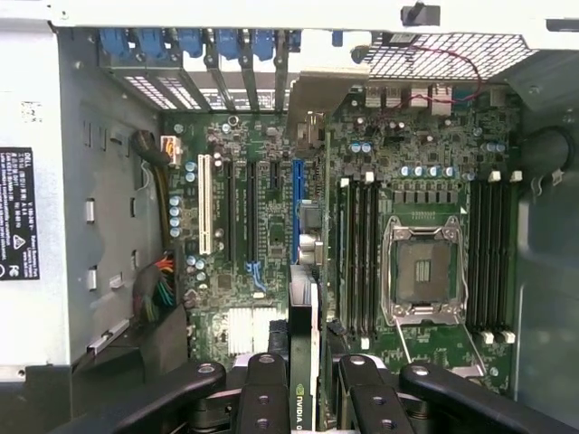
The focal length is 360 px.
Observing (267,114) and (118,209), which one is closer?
(118,209)

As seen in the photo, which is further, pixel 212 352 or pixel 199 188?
pixel 212 352

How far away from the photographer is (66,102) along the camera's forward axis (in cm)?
17.4

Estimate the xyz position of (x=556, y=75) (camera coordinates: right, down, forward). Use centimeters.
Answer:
(17.7, -9.6, 23.3)

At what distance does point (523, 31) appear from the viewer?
0.570ft

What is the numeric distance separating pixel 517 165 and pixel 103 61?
0.345 m

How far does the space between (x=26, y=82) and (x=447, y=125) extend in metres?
0.304

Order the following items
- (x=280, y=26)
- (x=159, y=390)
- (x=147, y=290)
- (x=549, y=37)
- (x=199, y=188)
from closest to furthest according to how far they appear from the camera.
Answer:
(x=159, y=390), (x=280, y=26), (x=549, y=37), (x=147, y=290), (x=199, y=188)

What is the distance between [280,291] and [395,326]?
0.112 m

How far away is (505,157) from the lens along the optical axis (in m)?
0.326

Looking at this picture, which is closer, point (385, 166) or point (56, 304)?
point (56, 304)

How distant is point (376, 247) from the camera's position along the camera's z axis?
0.323 metres

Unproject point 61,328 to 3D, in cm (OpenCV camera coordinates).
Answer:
(-11.3, 5.3, 17.5)

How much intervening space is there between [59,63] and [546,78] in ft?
0.970

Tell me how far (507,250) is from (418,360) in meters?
0.132

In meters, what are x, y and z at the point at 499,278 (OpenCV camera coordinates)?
(0.197, 0.054, 0.329)

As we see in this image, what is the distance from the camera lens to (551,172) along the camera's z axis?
0.292 meters

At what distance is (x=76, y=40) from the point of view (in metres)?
0.182

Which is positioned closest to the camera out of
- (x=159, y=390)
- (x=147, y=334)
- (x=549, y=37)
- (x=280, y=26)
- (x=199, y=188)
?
(x=159, y=390)

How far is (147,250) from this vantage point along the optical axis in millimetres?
286

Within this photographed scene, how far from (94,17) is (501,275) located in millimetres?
361

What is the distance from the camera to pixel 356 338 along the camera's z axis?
323 mm

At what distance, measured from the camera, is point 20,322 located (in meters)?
0.173
